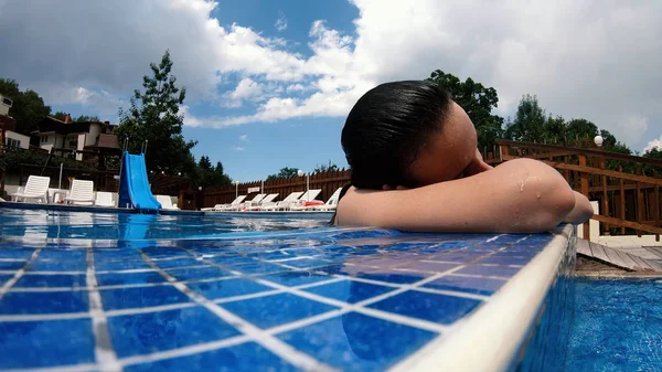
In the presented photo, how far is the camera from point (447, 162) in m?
1.93

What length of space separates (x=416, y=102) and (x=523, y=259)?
1312 mm

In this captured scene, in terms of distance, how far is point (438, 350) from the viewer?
276mm

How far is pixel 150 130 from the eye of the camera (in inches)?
870

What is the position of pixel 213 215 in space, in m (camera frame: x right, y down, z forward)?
(-1.84, 0.47, 5.72)

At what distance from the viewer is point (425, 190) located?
1.69m

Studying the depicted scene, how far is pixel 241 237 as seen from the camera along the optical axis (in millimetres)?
1410

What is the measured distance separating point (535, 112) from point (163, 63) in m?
45.0

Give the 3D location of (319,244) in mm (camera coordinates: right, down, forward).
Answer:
(-38, 193, 1208)

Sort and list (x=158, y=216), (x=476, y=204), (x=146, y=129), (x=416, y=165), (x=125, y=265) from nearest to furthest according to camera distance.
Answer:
(x=125, y=265) < (x=476, y=204) < (x=416, y=165) < (x=158, y=216) < (x=146, y=129)

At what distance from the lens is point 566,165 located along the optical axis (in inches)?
239

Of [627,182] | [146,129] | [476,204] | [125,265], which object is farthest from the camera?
[146,129]

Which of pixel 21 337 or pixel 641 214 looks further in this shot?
pixel 641 214

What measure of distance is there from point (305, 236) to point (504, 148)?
623 cm

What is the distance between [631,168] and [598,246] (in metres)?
20.4

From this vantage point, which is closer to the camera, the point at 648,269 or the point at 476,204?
the point at 476,204

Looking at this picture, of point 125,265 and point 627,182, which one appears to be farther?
point 627,182

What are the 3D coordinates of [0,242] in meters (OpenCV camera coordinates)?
(-0.92, 0.16, 1.02)

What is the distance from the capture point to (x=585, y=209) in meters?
2.54

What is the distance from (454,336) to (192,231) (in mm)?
2178

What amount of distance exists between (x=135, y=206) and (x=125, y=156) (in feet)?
7.36

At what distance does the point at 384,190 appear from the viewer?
2035 millimetres

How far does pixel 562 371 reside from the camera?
1060mm
